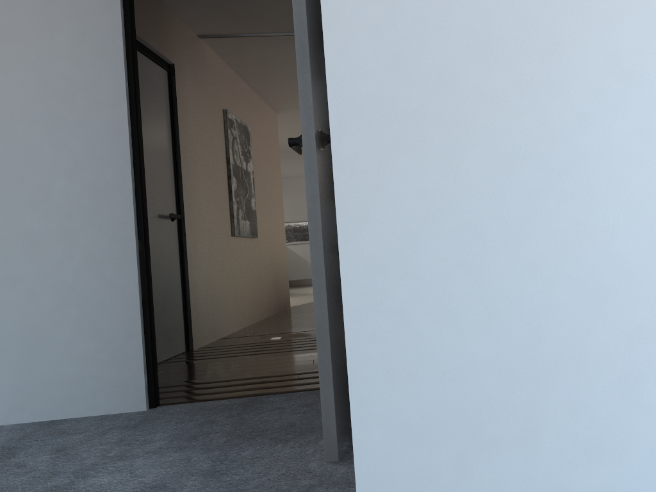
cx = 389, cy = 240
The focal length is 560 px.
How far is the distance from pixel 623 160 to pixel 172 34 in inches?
154

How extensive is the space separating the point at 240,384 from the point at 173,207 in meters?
1.74

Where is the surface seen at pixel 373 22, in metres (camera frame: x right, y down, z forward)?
(-0.03, -0.41, 1.06)

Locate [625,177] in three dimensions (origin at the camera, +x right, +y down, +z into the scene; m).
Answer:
(0.44, -0.12, 1.04)

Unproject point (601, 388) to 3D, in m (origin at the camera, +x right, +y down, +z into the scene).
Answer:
(0.39, 0.27, 1.03)

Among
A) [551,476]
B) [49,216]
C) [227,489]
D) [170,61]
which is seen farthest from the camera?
[170,61]

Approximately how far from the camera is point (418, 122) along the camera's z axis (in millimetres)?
1057

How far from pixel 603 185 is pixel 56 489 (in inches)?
65.4

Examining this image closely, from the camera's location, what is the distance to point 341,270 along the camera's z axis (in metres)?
1.06

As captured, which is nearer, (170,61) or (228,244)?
(170,61)

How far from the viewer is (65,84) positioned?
2.42 m

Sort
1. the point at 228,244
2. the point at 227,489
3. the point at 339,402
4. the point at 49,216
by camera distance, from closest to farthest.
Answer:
the point at 227,489
the point at 339,402
the point at 49,216
the point at 228,244

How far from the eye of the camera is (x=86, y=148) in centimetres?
243

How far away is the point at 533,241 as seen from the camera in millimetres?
1044

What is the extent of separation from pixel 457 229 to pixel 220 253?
405 cm

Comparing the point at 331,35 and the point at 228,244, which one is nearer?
the point at 331,35

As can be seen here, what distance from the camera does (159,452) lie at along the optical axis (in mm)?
1850

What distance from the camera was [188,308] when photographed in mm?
4082

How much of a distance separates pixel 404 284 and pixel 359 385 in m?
0.21

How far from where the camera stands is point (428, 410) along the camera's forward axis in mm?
1047

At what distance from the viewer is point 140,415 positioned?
7.70 ft

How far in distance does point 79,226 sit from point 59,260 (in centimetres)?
17

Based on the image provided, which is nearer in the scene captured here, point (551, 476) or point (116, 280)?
point (551, 476)
